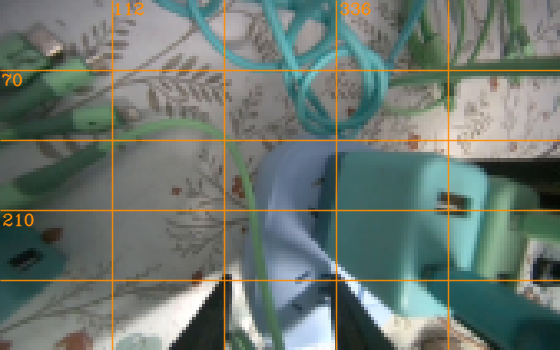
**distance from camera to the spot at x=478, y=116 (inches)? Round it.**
Close to 7 inches.

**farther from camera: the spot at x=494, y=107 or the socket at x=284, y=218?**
Looks like the spot at x=494, y=107.

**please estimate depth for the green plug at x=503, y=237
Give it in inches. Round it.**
The green plug at x=503, y=237 sits about 2 inches away.

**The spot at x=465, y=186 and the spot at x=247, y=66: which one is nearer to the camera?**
The spot at x=465, y=186 is closer.

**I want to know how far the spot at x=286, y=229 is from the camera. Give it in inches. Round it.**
Around 3 inches.

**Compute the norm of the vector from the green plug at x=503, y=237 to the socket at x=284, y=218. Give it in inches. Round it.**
The distance is about 3 inches.

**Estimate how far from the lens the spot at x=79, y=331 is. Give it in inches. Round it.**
Somewhere near 3 inches.

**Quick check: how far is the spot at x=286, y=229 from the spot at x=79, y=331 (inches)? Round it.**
~4 inches

